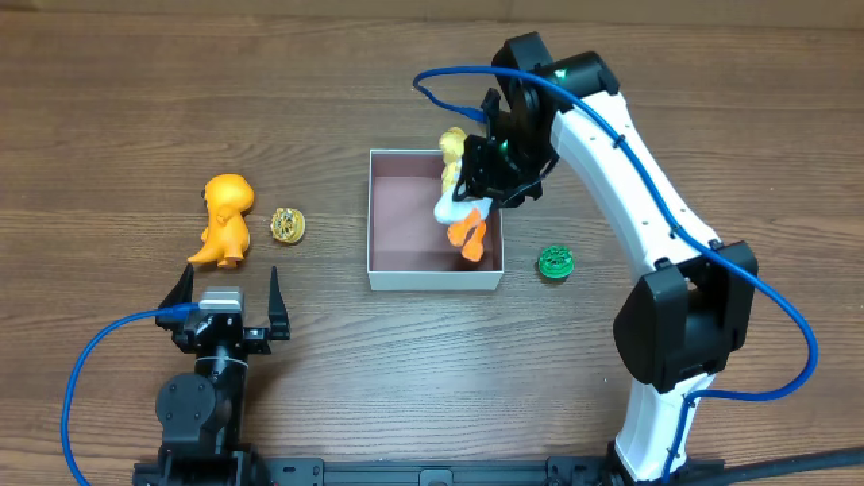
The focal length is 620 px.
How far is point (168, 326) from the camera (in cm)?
70.3
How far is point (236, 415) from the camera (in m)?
0.669
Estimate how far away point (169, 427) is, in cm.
57.7
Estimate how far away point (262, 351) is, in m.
0.736
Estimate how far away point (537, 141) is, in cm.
65.8
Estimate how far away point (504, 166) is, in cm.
70.5
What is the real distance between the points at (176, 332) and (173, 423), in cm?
13.0
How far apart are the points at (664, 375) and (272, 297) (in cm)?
43.4
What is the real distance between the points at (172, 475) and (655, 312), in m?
0.495
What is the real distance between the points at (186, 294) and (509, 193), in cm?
40.6
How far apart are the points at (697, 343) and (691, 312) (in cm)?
2.6
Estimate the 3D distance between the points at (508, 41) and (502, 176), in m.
0.149
